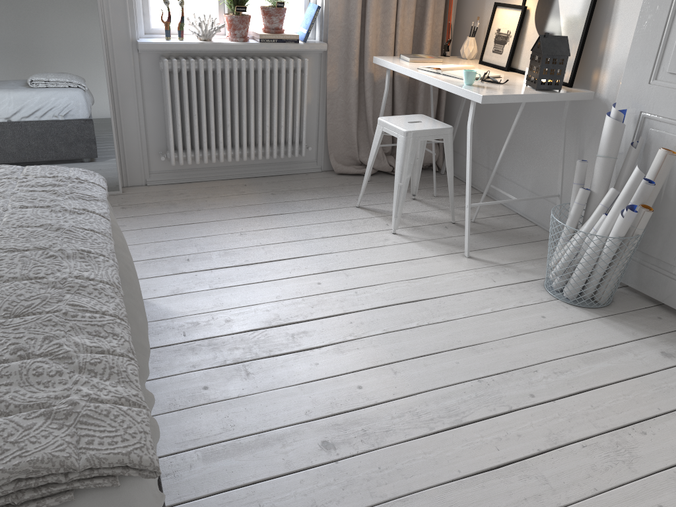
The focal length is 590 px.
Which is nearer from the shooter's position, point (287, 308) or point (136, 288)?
point (136, 288)

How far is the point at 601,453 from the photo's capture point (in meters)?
1.73

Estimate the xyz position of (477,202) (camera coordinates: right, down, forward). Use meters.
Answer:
(0.85, -0.30, 3.56)

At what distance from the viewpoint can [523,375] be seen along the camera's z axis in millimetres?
2050

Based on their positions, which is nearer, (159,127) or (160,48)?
(160,48)

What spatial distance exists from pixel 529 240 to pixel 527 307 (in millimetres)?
723

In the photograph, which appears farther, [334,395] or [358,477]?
[334,395]

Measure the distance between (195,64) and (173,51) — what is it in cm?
13

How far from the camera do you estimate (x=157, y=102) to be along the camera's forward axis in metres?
3.35

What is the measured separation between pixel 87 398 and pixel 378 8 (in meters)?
3.11

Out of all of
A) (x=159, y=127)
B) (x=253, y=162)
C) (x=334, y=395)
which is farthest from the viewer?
(x=253, y=162)

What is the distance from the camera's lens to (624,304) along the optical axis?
2.54 m

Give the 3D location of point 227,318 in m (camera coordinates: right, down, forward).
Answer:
(-0.43, 0.26, 2.27)

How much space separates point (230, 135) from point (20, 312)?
2.44m

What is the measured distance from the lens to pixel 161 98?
3348mm

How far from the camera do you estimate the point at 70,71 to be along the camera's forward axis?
3.04 m

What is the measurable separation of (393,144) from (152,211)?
1.52 m

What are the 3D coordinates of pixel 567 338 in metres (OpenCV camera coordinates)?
(0.89, 0.34, 2.27)

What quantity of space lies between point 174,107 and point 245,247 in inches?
41.5

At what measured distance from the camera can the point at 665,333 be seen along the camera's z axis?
2.36 meters

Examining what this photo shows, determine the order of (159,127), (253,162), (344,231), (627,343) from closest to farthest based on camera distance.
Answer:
(627,343) → (344,231) → (159,127) → (253,162)

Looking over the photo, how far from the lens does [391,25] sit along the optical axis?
3533 mm

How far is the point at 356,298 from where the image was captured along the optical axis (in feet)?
8.06
